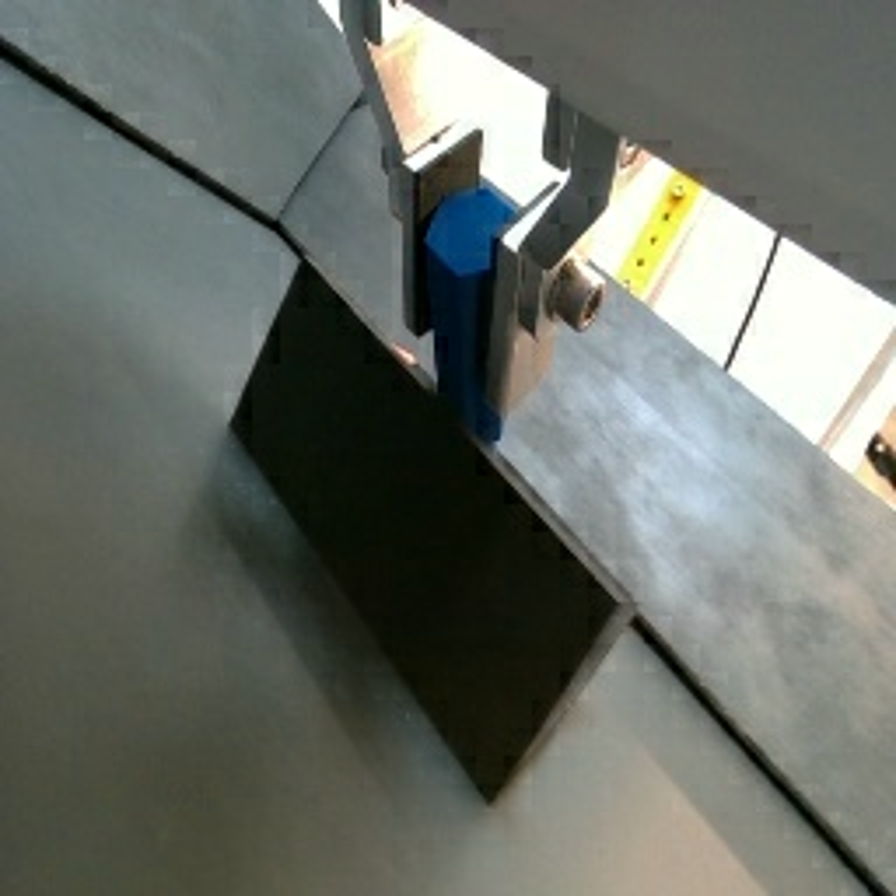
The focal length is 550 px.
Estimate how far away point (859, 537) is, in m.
0.368
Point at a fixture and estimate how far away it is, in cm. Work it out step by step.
Position in the image: (407, 565)
Edge pixels: (254, 369), (559, 706)
Size in the image = √((559 - 254)² + (706 - 369)²) = 455 px
True size ≈ 11.9 cm
Depth = focal length × true size / size in the image = 550 × 11.9 / 455 = 14.4 cm
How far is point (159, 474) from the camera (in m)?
0.137
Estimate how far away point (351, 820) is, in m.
0.101
